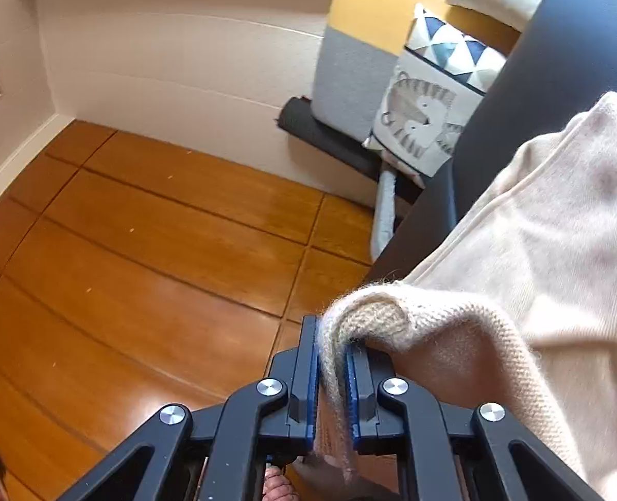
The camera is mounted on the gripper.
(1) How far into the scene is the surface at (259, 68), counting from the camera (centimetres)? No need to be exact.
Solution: 122 cm
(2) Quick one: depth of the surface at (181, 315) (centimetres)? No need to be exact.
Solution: 116 cm
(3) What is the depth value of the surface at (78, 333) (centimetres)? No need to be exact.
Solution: 100 cm
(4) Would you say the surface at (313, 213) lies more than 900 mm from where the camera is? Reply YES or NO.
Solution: YES
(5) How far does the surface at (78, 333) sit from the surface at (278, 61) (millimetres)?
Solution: 1395 mm
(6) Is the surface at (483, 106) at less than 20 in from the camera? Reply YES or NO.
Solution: YES
